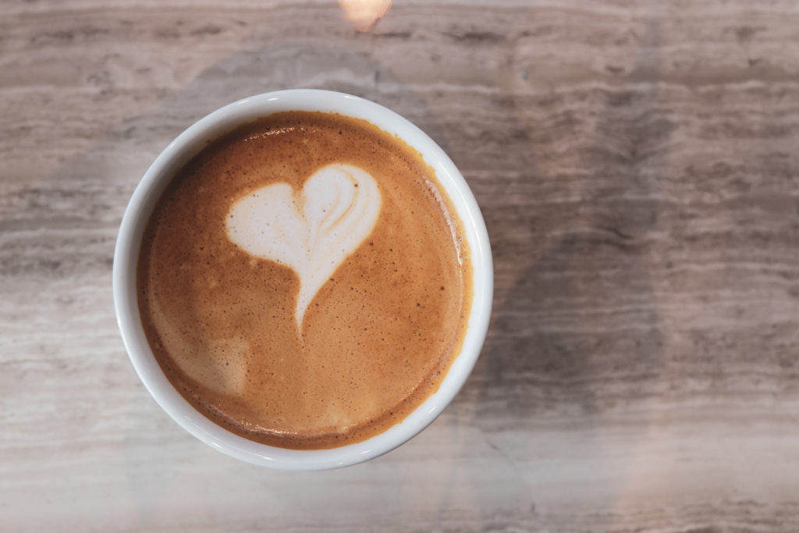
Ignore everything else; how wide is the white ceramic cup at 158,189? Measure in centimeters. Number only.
9.5
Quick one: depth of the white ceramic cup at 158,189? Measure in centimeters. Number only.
18.8
